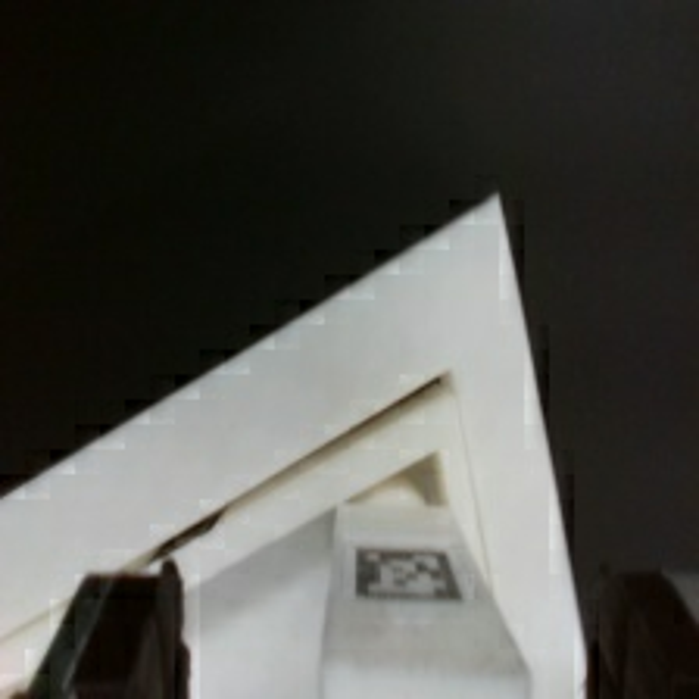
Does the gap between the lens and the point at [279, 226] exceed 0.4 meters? No
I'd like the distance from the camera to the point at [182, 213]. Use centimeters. 16
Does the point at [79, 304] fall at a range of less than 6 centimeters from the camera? No
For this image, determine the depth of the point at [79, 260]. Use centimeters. 16
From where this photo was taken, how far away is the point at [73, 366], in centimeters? 16
